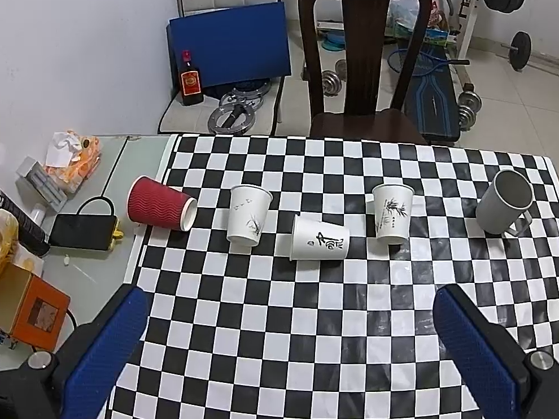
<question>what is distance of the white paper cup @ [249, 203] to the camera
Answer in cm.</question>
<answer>54.4 centimetres</answer>
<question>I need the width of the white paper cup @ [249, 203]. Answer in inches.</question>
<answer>2.3 inches</answer>
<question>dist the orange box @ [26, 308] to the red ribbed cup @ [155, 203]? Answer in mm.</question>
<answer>285 millimetres</answer>
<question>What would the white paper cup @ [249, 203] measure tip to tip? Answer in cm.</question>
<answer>9.6 centimetres</answer>
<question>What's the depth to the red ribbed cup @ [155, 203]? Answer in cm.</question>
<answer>54.4 centimetres</answer>
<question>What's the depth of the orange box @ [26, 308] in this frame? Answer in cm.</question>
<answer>39.7 centimetres</answer>
